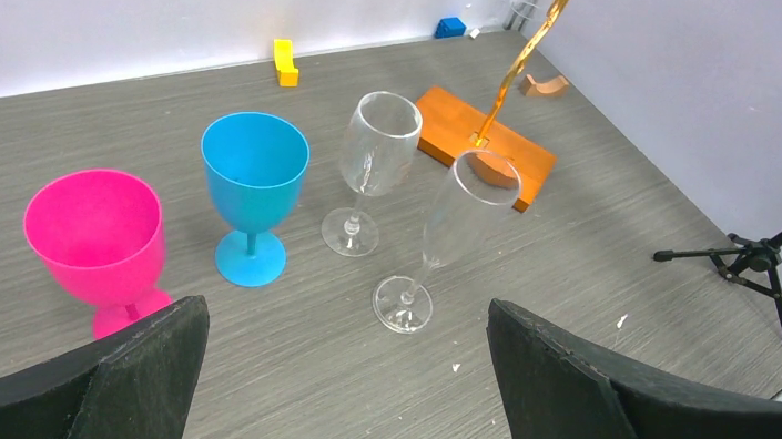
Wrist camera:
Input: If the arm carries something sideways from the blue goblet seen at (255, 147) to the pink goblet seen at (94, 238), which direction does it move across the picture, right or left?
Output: left
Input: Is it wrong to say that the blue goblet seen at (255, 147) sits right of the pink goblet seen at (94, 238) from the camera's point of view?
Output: no
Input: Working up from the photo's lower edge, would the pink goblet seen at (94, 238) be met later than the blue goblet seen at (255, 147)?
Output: no
